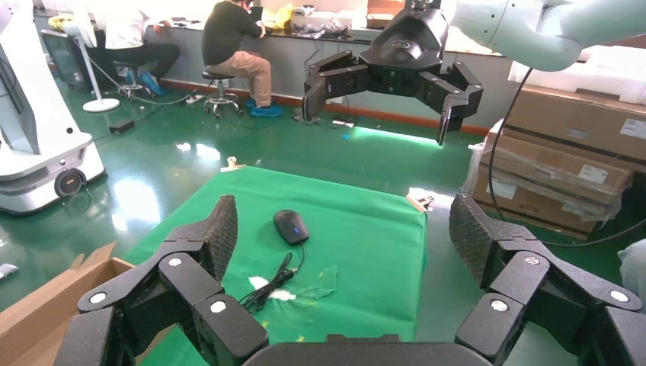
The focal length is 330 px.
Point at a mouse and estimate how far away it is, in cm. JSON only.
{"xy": [292, 226], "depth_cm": 70.6}
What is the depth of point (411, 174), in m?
2.369
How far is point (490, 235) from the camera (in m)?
0.118
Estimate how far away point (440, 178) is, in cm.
233.9
